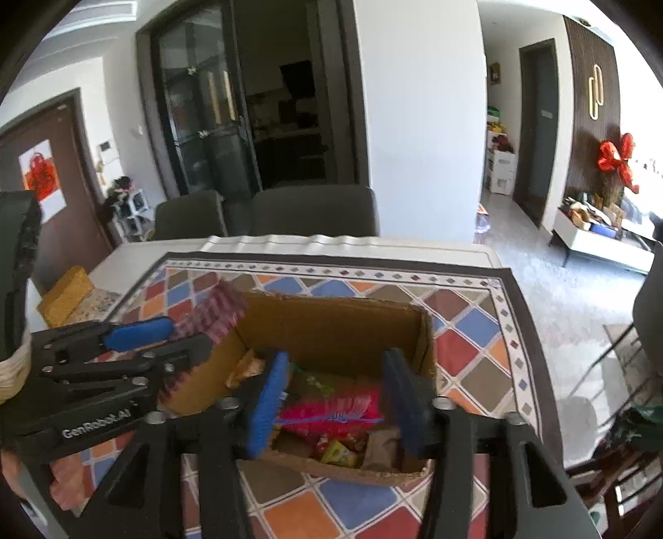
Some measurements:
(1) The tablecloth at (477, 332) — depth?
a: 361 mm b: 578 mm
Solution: a
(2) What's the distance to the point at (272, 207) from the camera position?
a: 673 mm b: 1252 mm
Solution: a
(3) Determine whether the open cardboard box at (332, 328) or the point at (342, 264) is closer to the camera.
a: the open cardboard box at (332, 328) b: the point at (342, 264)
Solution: a
